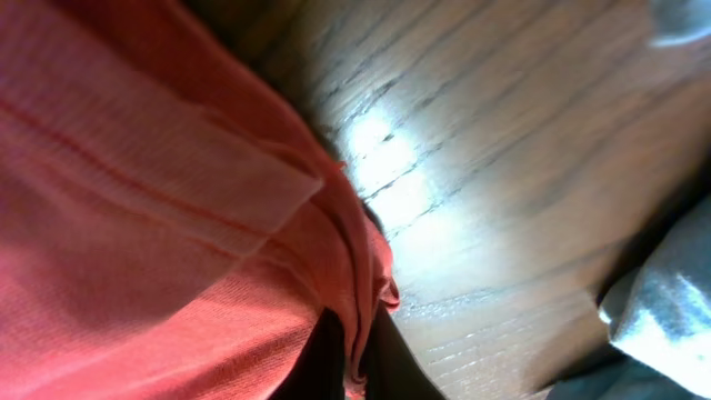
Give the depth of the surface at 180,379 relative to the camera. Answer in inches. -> It's roughly 4.3 in from the lens.
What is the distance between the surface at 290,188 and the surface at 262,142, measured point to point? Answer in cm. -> About 1.0 cm, straight-line.
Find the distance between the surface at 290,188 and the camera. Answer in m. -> Roughly 0.070 m from the viewpoint.
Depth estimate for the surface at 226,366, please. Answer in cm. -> It's 10.8 cm away.
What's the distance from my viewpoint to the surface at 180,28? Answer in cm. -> Around 5.2 cm.
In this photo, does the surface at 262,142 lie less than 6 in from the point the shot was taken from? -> yes
